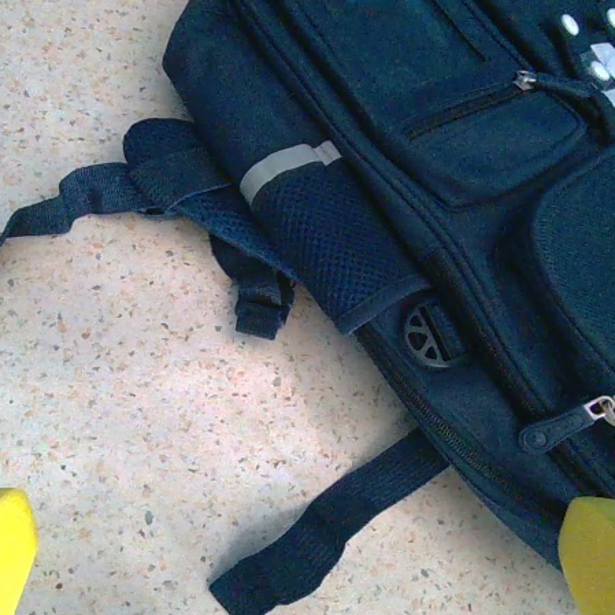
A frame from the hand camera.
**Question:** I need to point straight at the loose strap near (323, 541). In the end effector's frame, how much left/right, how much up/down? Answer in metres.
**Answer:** You'd move 0.012 m to the right and 0.117 m down.

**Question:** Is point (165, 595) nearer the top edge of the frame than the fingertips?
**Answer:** No.

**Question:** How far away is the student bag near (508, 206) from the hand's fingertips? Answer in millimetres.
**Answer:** Close to 209 mm.

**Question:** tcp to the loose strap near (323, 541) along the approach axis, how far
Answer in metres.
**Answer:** Looks like 0.098 m.

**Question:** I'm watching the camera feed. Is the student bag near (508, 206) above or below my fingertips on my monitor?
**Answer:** The student bag near (508, 206) appears above the fingertips in the photo.

